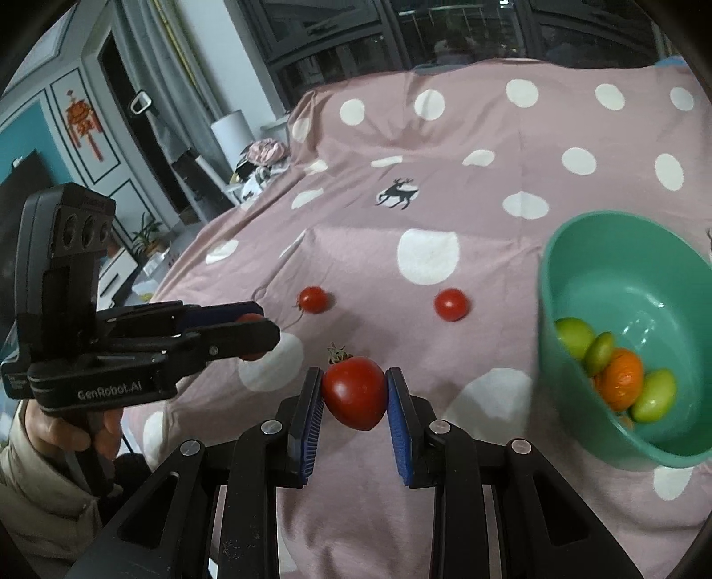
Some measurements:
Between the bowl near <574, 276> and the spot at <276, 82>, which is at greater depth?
the spot at <276, 82>
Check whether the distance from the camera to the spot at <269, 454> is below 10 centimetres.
yes
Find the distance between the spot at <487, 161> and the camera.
40.4 centimetres
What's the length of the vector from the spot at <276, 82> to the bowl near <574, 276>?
153.0 centimetres
